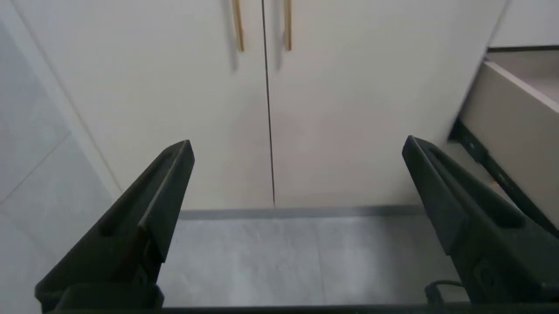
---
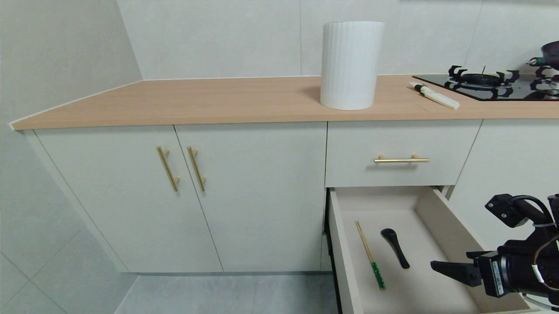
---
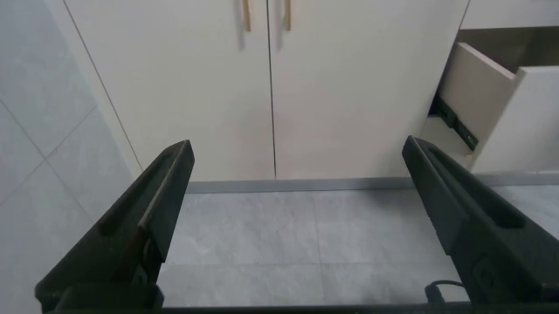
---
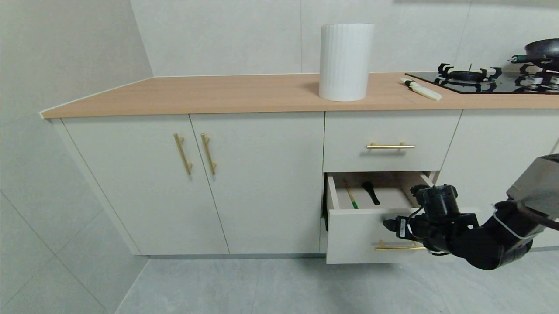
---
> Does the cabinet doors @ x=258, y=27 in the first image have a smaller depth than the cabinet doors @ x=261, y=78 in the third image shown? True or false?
true
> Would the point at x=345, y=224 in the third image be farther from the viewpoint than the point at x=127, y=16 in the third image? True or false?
true
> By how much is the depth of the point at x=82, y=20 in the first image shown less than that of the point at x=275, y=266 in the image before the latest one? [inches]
12.5
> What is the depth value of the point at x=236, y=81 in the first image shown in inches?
21.1
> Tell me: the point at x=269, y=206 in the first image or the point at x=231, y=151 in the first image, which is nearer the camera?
point at x=231, y=151 in the first image
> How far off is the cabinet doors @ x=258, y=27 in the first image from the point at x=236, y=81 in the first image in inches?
4.2
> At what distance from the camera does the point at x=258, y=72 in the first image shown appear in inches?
20.6
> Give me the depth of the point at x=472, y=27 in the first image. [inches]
18.6
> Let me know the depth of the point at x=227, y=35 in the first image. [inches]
18.8
